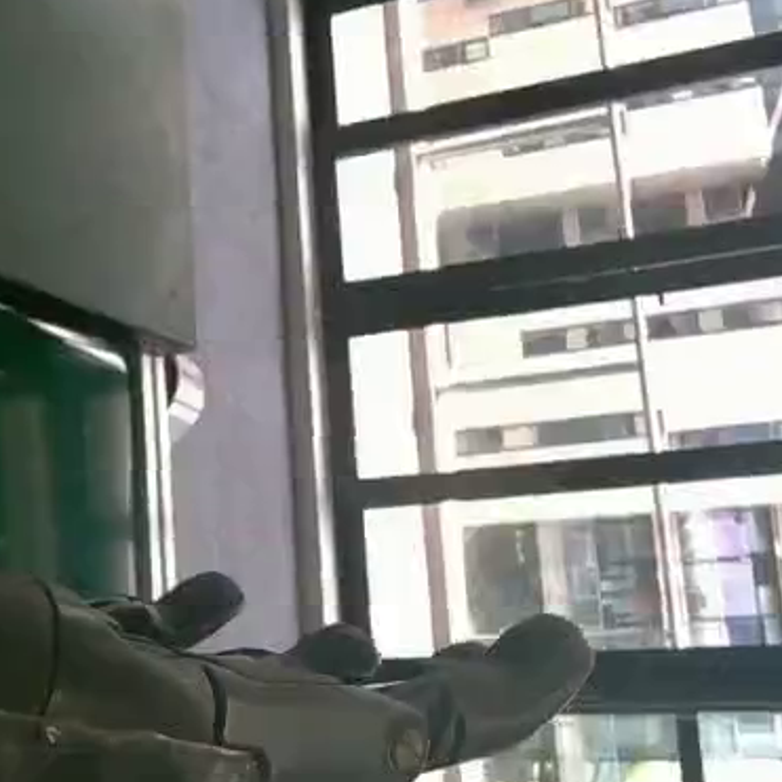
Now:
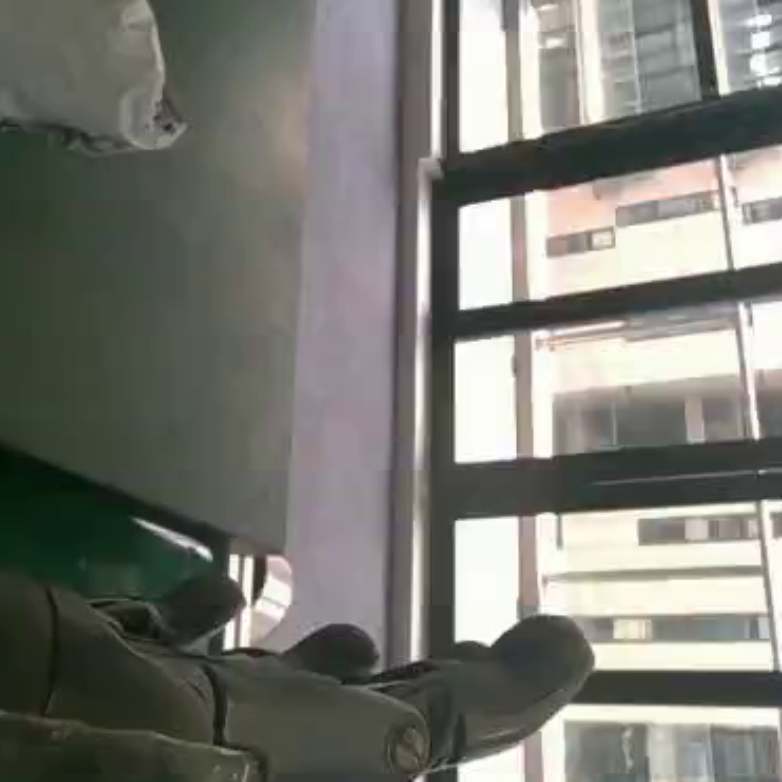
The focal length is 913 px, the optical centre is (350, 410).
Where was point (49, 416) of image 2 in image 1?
out of view
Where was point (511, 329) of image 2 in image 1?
[390, 144]
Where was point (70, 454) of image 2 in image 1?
out of view
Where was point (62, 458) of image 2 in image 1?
out of view
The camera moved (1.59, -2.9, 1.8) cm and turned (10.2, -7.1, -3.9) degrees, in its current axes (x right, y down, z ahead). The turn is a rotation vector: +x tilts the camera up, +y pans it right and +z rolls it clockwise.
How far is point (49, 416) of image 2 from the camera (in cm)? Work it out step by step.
Match in image 1: out of view, so can't triangulate
Depth ≈ 43.5 cm
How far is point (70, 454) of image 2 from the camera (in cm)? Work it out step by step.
Match in image 1: out of view, so can't triangulate
Depth ≈ 44.5 cm
